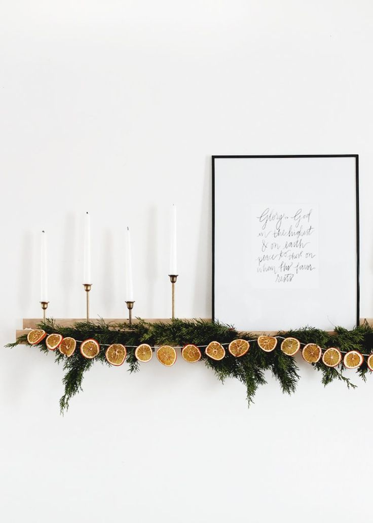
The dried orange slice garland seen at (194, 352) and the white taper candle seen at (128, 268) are 0.3 m apart.
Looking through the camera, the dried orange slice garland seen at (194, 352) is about 1.6 m away.
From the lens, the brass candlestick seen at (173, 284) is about 1.6 m away.
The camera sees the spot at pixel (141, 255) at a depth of 1.7 m.
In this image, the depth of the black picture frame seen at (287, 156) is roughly 1.7 m.
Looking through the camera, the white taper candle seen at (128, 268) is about 1.6 m away.
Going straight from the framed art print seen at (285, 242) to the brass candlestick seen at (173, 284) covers 0.3 m.
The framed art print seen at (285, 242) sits 1.7 m from the camera.
